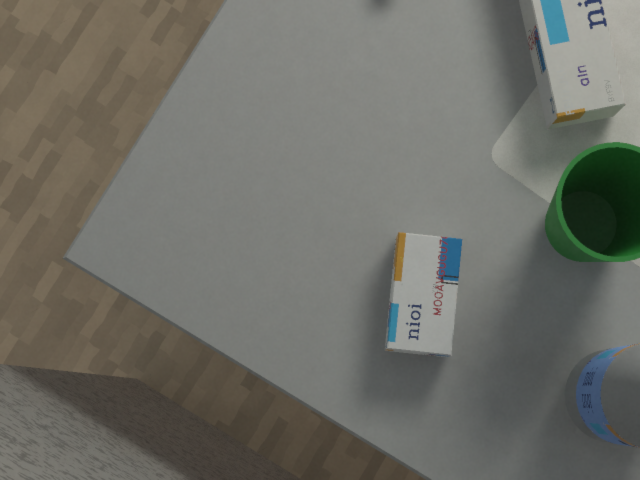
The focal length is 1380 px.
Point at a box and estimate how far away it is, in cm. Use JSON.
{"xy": [423, 294], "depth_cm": 86.4}
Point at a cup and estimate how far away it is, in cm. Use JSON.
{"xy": [598, 206], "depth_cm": 89.8}
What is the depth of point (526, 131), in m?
0.908
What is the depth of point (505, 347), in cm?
89.2
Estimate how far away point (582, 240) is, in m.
0.895
